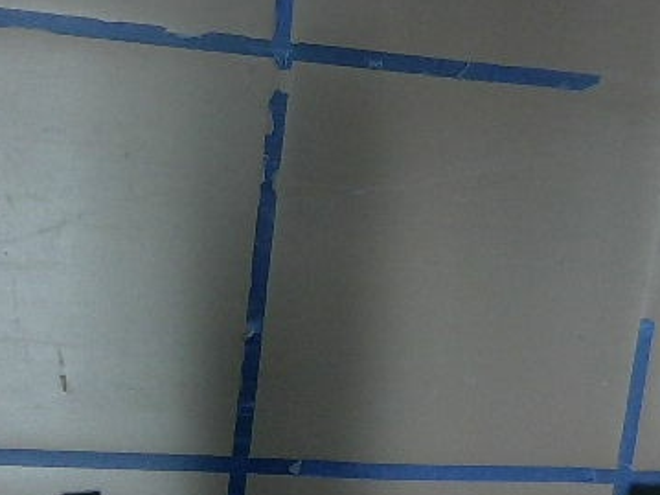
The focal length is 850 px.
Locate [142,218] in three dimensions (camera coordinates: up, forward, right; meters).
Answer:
(0.016, 0.466, -0.103)

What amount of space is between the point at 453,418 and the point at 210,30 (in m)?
0.27

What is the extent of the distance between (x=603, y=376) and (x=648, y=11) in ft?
0.72

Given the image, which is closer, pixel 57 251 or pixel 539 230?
pixel 57 251

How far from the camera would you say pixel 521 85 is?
1.613 ft

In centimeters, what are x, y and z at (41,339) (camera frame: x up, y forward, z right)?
(-5.1, 46.9, -16.0)

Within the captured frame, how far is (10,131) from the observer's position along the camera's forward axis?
0.44 metres

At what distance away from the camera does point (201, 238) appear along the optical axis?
0.47m

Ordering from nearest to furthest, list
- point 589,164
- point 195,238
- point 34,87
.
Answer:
point 34,87 < point 195,238 < point 589,164

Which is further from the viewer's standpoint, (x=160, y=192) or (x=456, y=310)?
(x=456, y=310)

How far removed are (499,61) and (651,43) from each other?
9.4cm

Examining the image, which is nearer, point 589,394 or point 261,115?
point 261,115

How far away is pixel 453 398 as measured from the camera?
0.52m

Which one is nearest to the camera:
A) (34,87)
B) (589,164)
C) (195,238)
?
(34,87)

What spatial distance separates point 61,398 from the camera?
0.48 metres

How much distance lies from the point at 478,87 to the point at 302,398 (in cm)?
20.7

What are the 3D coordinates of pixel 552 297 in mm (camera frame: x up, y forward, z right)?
(-29, 521, 133)

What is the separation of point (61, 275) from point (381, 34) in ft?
0.73

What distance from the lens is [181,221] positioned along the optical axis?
0.47 metres

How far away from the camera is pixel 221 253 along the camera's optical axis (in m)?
0.48

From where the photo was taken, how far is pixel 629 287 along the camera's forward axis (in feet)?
1.74

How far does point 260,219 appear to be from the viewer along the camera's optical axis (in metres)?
0.48

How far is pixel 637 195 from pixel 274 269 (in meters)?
0.22
